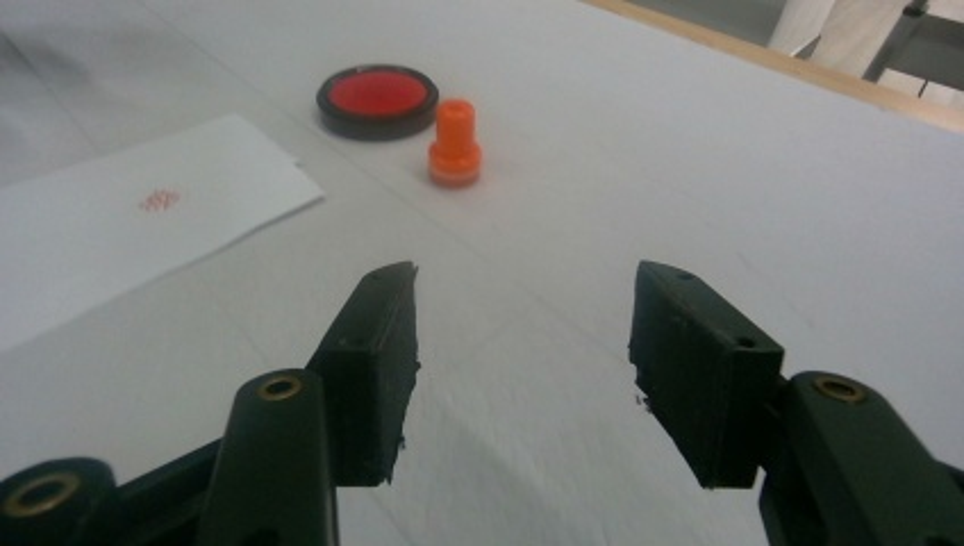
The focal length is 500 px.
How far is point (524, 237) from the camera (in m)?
0.220
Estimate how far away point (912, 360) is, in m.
0.184
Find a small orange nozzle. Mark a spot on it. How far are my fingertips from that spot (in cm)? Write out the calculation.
Where the fingertips would meet: pixel (520, 301), depth ~ 11.2 cm
Small orange nozzle: pixel (453, 153), depth ~ 23.3 cm
Forward = object depth - fingertip depth = 23.3 - 11.2 = 12.1 cm
Right of the fingertips ~ -2.2 cm
Down from the fingertips ~ -6.2 cm
Distance = sqrt(forward**2 + right**2 + down**2) = sqrt(12.1**2 + (-2.2)**2 + (-6.2)**2) = 13.8 cm
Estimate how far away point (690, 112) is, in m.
0.307
